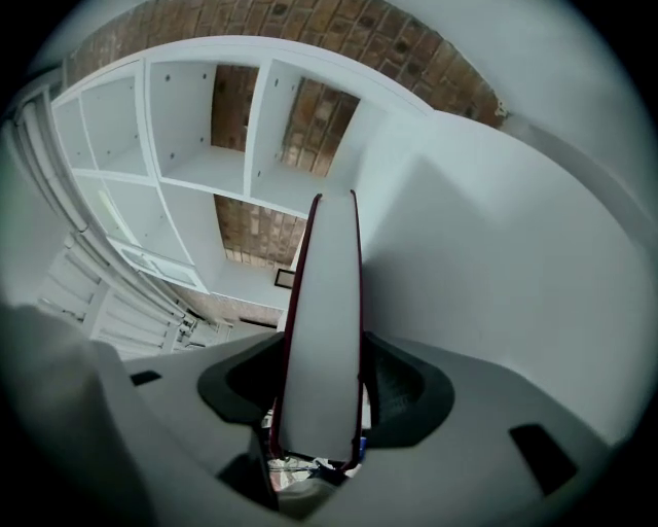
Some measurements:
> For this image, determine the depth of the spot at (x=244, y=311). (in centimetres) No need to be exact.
about 215 centimetres
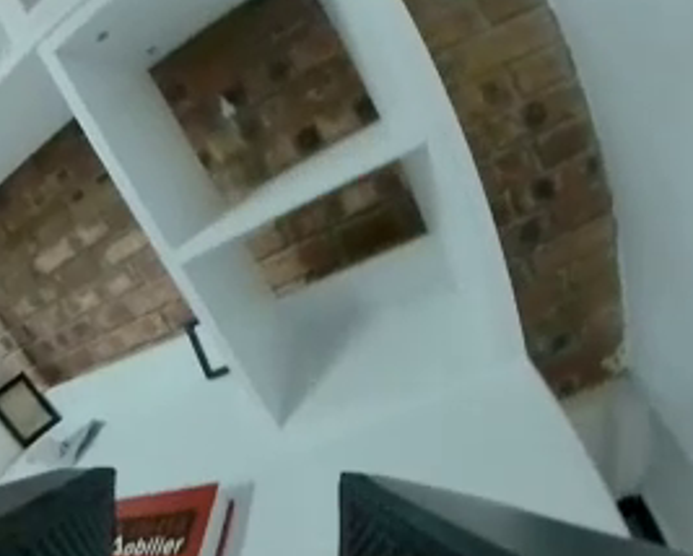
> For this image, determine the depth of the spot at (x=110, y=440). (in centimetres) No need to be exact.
about 58 centimetres
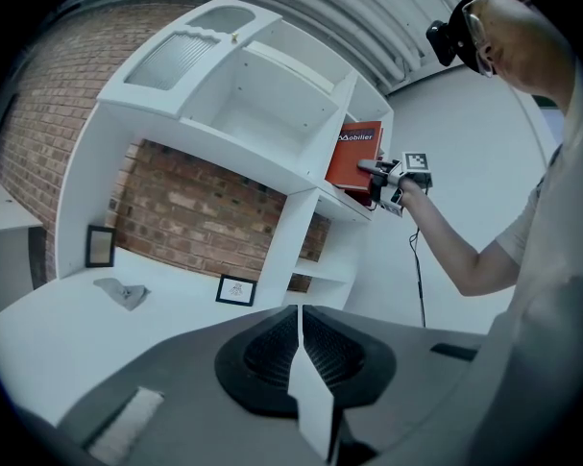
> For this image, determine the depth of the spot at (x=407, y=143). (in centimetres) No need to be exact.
about 76 centimetres
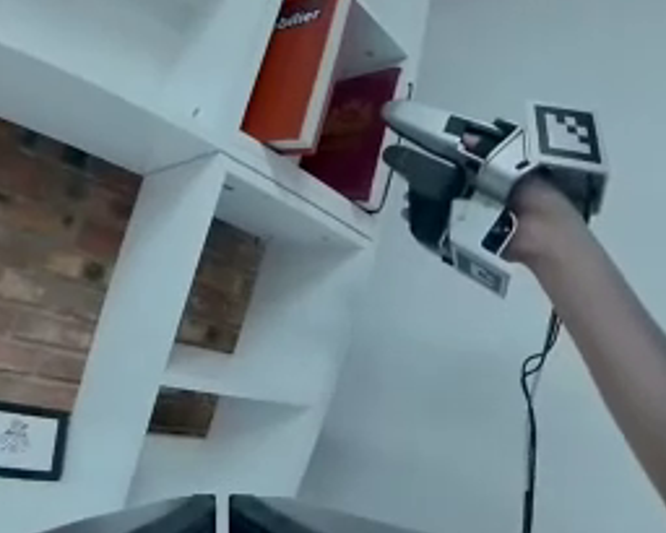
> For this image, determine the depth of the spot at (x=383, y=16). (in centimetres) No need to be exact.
about 73 centimetres
